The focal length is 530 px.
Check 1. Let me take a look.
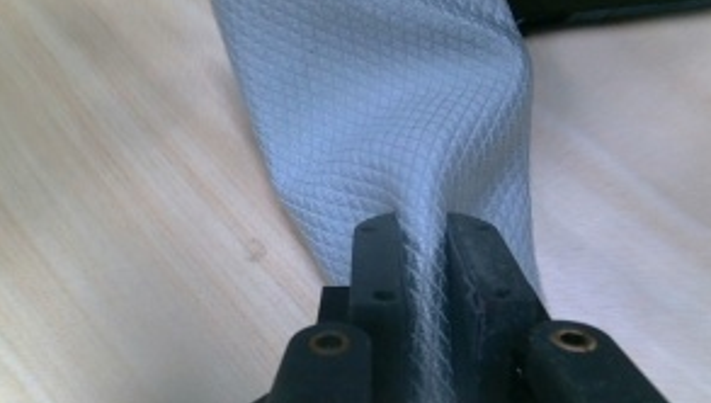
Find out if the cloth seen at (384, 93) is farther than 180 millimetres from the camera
No.
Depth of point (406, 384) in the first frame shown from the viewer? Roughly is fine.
76 millimetres.
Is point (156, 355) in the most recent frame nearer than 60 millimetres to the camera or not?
No.
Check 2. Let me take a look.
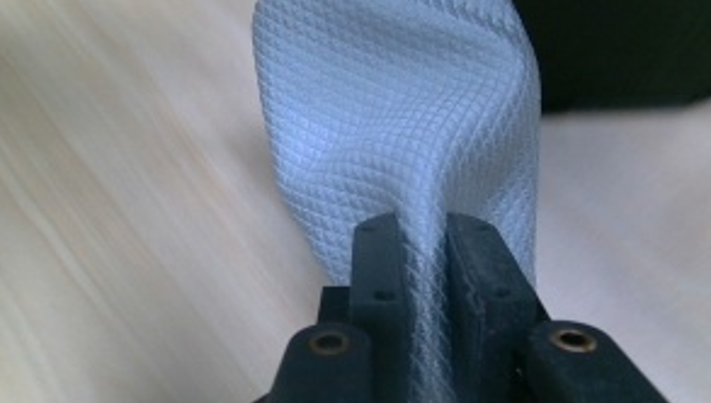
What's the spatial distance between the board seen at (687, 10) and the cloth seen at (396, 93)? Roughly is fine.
102 millimetres.
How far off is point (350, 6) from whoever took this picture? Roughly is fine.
113 millimetres.
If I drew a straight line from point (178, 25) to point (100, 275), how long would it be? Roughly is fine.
107 millimetres.
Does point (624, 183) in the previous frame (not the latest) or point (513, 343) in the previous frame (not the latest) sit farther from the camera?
Point (624, 183) in the previous frame (not the latest).
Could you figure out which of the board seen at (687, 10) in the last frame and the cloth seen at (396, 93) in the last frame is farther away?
The board.
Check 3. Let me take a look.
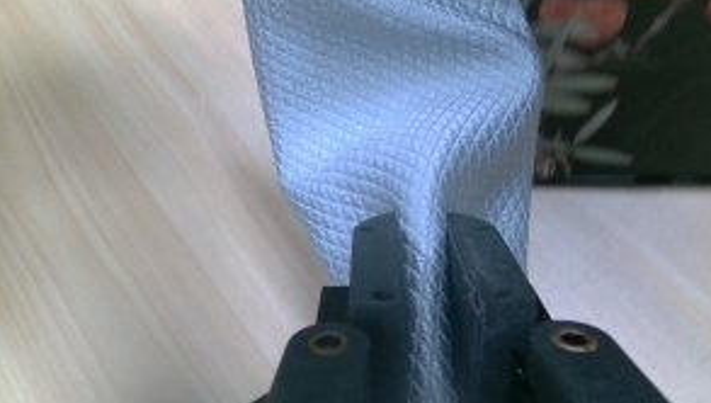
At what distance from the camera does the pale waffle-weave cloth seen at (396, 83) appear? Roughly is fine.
114 millimetres.
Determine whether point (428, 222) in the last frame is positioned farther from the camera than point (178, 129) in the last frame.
No.
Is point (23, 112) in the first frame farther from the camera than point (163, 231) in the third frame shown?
No.
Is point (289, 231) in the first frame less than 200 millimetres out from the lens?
Yes.
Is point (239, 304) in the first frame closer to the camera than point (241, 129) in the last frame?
Yes.
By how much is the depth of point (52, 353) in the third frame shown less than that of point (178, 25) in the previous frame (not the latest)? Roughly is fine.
43 millimetres.
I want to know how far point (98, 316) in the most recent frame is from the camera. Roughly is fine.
184 millimetres.
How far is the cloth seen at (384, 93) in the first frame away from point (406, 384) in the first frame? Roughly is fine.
64 millimetres.
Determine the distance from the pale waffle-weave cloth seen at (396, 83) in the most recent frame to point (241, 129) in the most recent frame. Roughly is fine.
107 millimetres.
